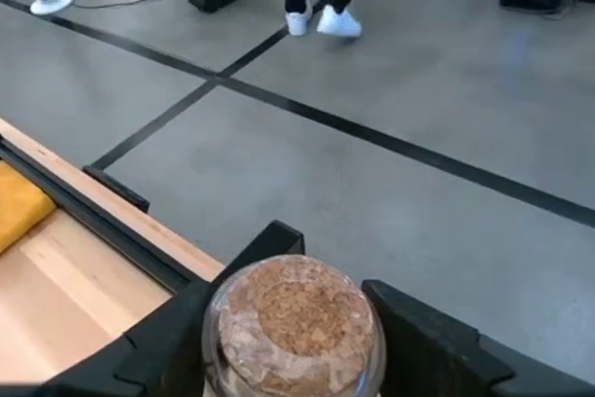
How far the fingers are from the cork-lidded jar at pixel (292, 341)? Use centimetres.
Answer:
roughly 3.2 cm
